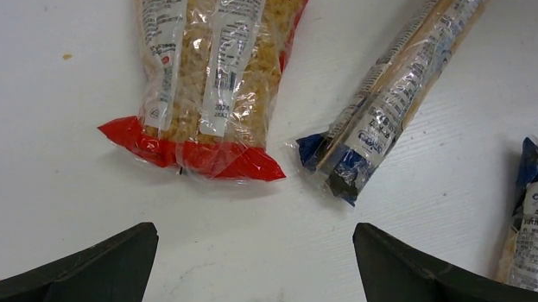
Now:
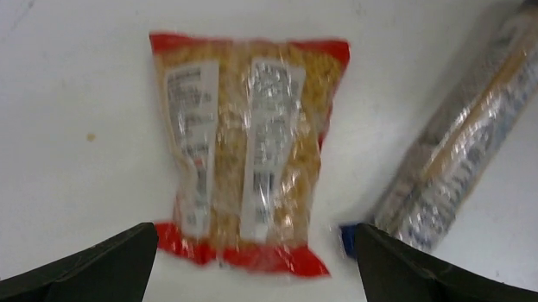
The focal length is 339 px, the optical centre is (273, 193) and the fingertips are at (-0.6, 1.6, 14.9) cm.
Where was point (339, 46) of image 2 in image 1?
out of view
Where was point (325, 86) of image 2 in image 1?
[286, 8]
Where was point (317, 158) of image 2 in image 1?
[277, 69]
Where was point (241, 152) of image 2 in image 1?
[205, 52]
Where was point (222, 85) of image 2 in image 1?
out of view
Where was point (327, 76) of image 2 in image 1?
out of view
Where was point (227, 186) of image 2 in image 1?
[190, 83]
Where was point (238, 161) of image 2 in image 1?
[202, 61]
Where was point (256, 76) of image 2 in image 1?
out of view
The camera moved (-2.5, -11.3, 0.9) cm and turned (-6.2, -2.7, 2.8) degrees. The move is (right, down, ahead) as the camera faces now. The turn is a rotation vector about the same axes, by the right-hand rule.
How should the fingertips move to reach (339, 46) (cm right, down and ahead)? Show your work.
Match in image 1: out of view, so can't triangulate
Depth by eye ≈ 27.5 cm
Right of the camera ≈ 5.4 cm
Down from the camera ≈ -12.1 cm
From the fingertips = (right, down, depth) − fingertips = (5.4, -12.1, 27.5) − (-0.6, 1.6, 14.9) = (6.0, -13.7, 12.6) cm
Between the fingers? no
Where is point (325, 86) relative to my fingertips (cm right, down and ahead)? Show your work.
Match in image 1: (286, 8)
Lens distortion: small
Without the rotation = (286, 8) rotated by (6.2, 2.7, -2.8) degrees = (293, -44)
Disparity in y = -44 − 86 = -130 px
Pixels from centre = -44 − 193 = -237 px
Depth = (focal length × move down − pixels from centre × move ahead) ÷ disparity = (339 × (-11.3) − (-237) × 0.9) ÷ (-130) = (-3830.7 − (-213.3)) ÷ (-130) = -3617.4 ÷ (-130) = 27.8 cm
Right of the camera = (x − centre x) × depth ÷ focal length = (325 − 273) × 27.8 ÷ 339 = 4.3 cm
Down from the camera = (y − centre y) × depth ÷ focal length = (86 − 193) × 27.8 ÷ 339 = -8.8 cm
From the fingertips = (right, down, depth) − fingertips = (4.3, -8.8, 27.8) − (-0.6, 1.6, 14.9) = (4.9, -10.4, 12.9) cm
Between the fingers? no
